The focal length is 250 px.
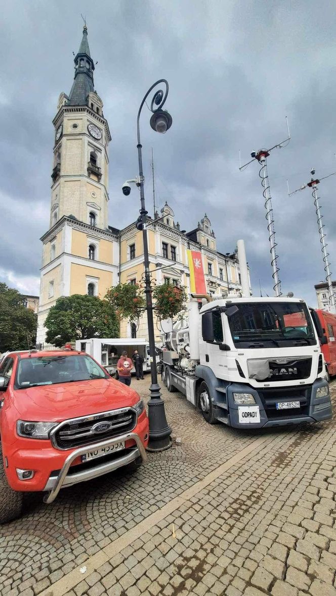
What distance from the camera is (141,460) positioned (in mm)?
3500

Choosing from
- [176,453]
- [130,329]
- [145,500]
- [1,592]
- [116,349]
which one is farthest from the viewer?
[130,329]

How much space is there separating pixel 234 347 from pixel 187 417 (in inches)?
112

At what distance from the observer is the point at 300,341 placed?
5.01 m

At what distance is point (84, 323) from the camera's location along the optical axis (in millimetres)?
21391

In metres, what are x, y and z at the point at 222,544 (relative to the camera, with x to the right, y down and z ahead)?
(0.51, 2.32, 2.37)

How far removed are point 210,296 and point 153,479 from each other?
4748 millimetres

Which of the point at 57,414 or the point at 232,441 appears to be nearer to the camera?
the point at 57,414

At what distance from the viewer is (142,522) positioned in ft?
8.85

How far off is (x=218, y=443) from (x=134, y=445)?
207 cm

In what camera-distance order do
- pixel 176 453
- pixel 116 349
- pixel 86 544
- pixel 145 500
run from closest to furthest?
pixel 86 544
pixel 145 500
pixel 176 453
pixel 116 349

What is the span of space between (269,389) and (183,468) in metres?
2.06

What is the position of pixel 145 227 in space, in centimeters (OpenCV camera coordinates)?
(-50, -161, 571)

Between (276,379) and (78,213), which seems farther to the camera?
(78,213)

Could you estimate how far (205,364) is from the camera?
618cm

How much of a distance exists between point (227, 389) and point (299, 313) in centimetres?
232

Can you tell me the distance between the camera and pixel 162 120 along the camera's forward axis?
5754mm

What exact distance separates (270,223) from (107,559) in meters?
15.4

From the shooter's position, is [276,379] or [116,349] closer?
[276,379]

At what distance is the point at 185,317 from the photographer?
1105 centimetres

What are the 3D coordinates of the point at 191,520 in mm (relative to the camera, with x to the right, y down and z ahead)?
(247, 2389, 2705)

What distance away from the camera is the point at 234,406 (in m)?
4.64

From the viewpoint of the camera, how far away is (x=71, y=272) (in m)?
28.1
